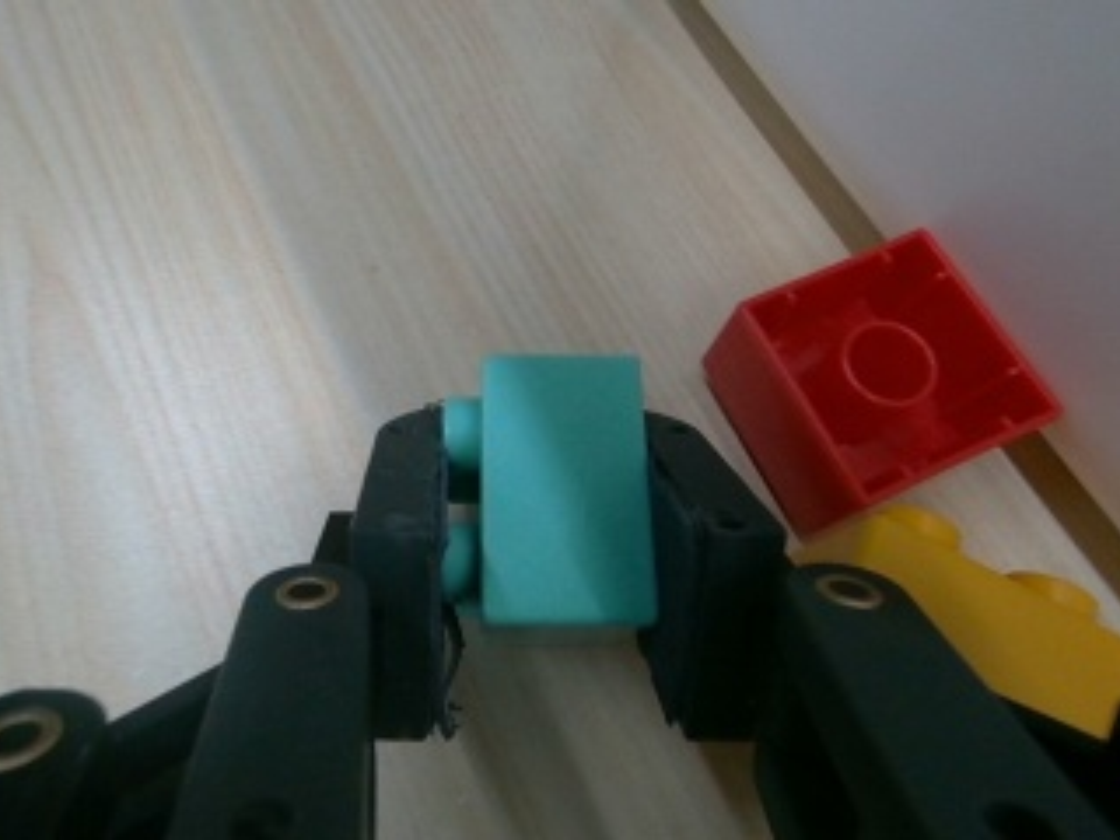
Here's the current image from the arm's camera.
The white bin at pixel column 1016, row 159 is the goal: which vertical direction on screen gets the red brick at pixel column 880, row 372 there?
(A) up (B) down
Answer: A
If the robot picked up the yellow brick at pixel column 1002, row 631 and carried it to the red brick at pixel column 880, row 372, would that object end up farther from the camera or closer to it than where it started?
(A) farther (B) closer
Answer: A
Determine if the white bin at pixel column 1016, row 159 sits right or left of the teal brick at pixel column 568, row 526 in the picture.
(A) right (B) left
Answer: A
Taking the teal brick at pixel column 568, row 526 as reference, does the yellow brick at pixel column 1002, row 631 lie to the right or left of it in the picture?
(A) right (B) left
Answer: A
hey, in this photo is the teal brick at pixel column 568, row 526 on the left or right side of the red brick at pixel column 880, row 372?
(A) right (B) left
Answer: B
